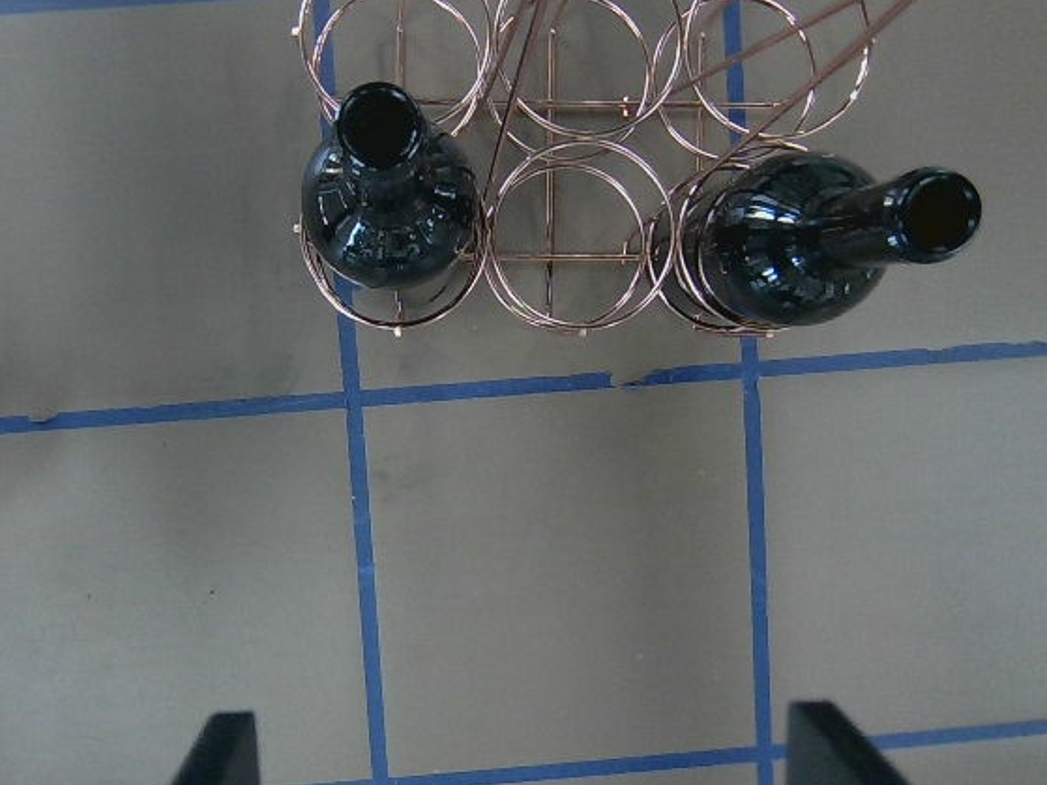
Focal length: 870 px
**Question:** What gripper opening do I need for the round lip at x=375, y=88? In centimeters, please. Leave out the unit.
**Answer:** 2.5

